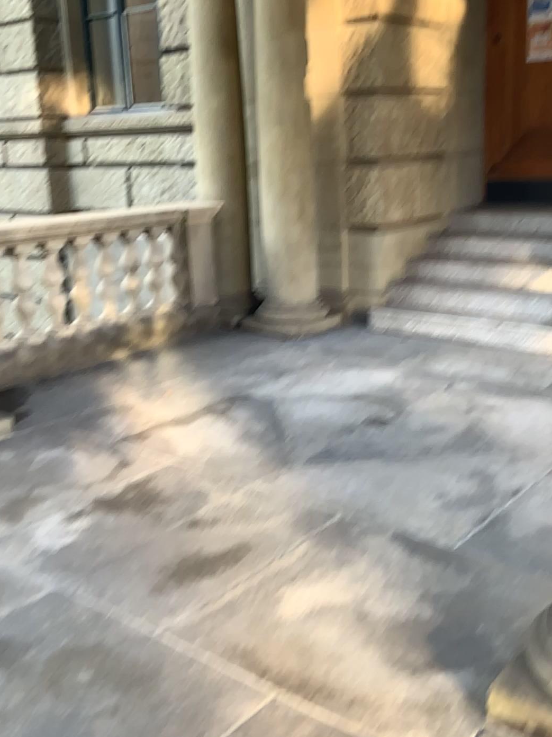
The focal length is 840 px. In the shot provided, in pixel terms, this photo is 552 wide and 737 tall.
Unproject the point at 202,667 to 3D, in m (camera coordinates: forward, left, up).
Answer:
(2.44, 0.21, -0.84)

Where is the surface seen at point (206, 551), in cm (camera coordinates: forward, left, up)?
(309, 25, -66)

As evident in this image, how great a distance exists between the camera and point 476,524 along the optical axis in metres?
3.20

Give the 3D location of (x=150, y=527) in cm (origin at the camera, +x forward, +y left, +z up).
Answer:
(329, 48, -61)

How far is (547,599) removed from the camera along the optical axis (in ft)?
8.75

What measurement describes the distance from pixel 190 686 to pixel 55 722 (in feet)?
1.17

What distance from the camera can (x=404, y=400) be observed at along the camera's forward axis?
15.0 feet

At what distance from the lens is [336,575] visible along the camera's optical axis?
288 centimetres

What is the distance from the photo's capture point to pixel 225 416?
4.50 metres

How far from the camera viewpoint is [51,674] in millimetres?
2429

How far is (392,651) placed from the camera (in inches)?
97.1

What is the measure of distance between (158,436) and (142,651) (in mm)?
1821

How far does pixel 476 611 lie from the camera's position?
264 centimetres

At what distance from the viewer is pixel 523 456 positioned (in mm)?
3815
